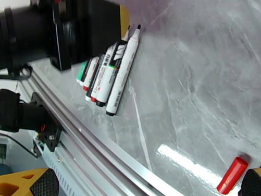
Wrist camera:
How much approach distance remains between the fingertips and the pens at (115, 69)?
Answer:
Approximately 238 millimeters
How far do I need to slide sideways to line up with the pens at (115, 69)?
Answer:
53 millimeters left
